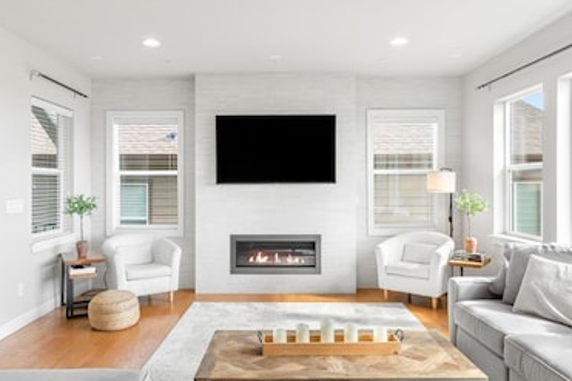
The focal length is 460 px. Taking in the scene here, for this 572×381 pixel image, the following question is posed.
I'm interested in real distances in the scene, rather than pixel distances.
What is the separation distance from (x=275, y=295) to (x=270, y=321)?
115 centimetres

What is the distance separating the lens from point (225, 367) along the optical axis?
7.41ft

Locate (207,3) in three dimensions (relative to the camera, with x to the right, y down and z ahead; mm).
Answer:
(-588, -1391, 3414)

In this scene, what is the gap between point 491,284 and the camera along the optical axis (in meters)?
3.54

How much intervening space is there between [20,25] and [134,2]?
1.23 m

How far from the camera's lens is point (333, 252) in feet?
18.5

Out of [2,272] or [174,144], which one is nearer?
[2,272]

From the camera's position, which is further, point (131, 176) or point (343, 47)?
point (131, 176)

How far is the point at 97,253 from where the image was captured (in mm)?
5872

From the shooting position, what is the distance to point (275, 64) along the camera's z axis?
5162 millimetres

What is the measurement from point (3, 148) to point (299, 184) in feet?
10.3

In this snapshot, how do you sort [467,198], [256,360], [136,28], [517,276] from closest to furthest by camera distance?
[256,360]
[517,276]
[136,28]
[467,198]

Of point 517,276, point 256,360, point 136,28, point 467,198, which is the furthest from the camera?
point 467,198

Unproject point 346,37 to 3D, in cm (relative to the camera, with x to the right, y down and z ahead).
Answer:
(55, -141, 427)

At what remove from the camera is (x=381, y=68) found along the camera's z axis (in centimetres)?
545

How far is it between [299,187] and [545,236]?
104 inches

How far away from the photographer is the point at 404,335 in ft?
9.02

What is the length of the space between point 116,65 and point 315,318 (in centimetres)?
355

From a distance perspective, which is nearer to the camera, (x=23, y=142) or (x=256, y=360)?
(x=256, y=360)

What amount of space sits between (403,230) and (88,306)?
378cm

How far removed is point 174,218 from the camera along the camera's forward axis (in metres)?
5.97

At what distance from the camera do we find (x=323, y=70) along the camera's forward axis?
18.0 ft

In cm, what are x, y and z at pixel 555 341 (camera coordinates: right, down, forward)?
(142, 80, 248)
